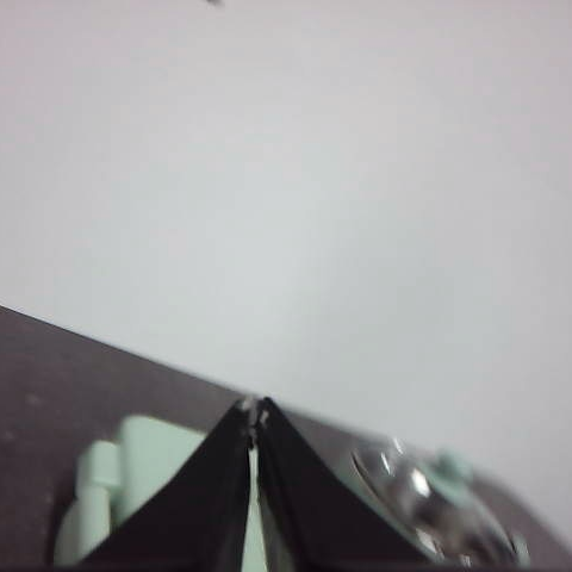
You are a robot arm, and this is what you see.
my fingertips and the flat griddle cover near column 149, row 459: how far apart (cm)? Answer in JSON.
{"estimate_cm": 31.2}

